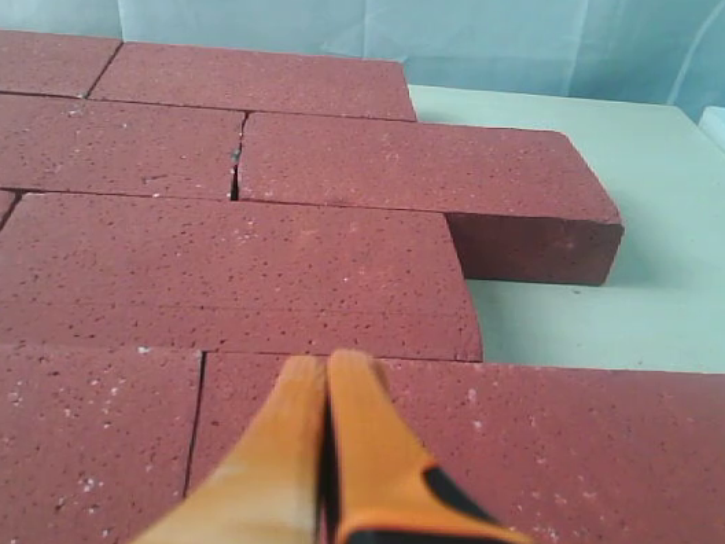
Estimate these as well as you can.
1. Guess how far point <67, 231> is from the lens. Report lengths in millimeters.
346 millimeters
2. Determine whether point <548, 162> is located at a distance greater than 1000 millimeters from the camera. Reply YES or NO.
NO
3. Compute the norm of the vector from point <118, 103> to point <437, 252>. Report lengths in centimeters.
25.6 centimeters
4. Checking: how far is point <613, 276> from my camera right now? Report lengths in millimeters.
451 millimeters
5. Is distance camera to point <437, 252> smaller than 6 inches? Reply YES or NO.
NO
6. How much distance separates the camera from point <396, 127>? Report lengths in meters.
0.482 meters
